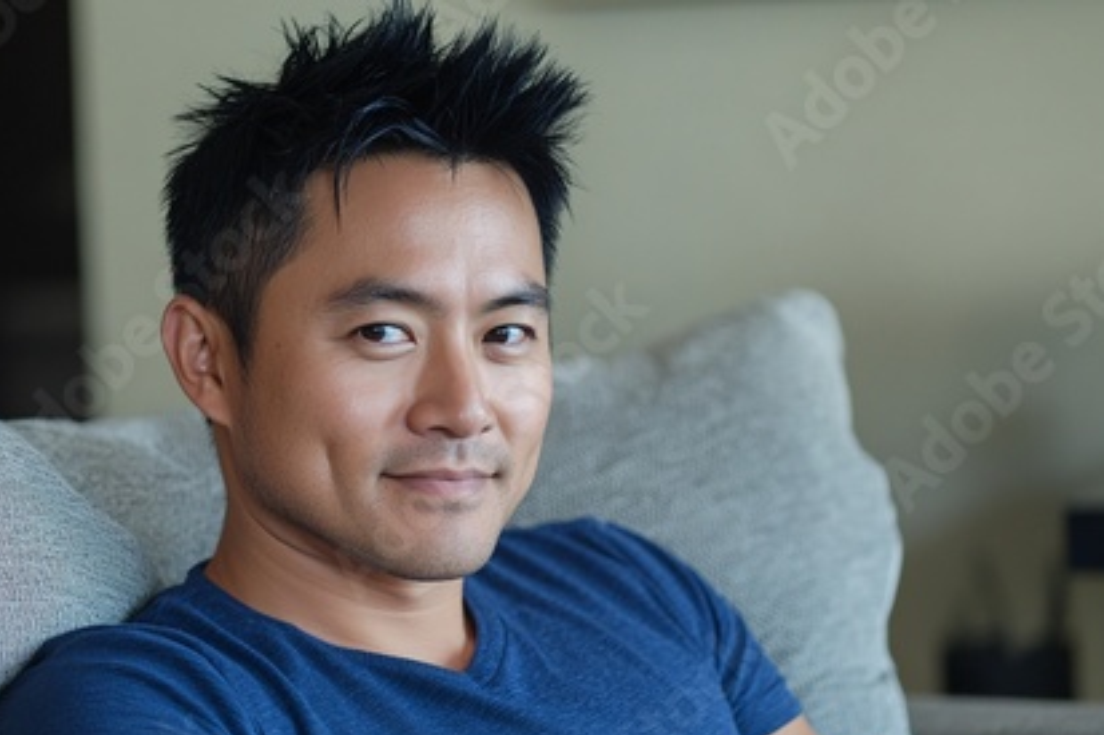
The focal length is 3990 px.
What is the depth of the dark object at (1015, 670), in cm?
317.6
